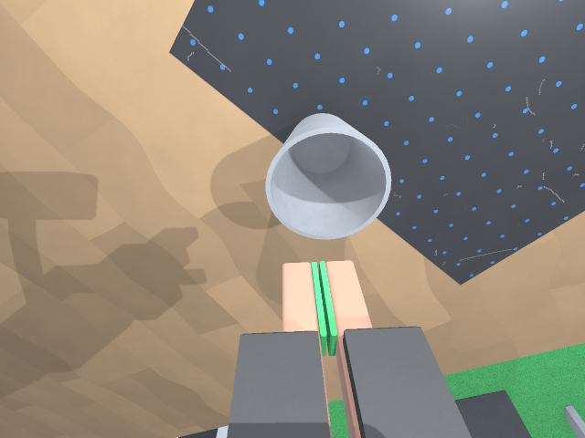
Question: Distance from camera to pixel (413, 253) minus distance to the cup at (327, 179): what is it in mm? Roughly is fine.
Answer: ~59 mm

Question: Distance from camera to pixel (15, 254) minus distance to pixel (317, 143): what is it in mm? Roughly is fine.
Answer: ~85 mm

Question: Checking: how far is pixel (271, 67) from my camera right now in mm? Roughly is fine.
Answer: ~211 mm

Question: Please compute the straight-line distance between pixel (15, 254) and pixel (340, 84). Report lengths in mm. Roughly is fine.
Answer: ~388 mm

Question: How far away does pixel (526, 129) sit from the point where this was shot in mm? Roughly is fine.
Answer: ~229 mm

Question: Next, the distance between pixel (317, 143) and pixel (267, 121). Report lengths in mm. Roughly is fine.
Answer: ~45 mm

